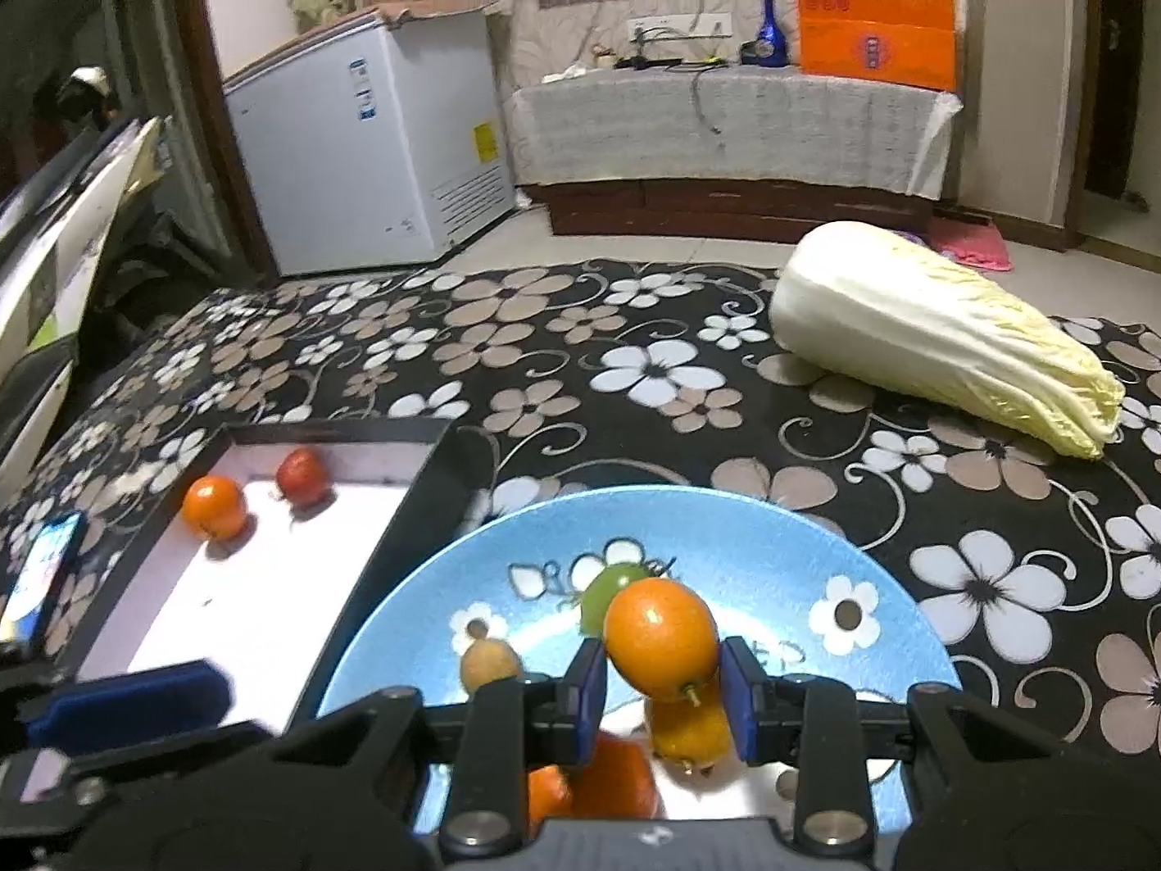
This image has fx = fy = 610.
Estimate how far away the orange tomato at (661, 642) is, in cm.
14.6
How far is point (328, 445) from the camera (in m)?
0.29
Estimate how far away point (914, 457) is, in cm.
28.6
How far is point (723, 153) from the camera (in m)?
1.45
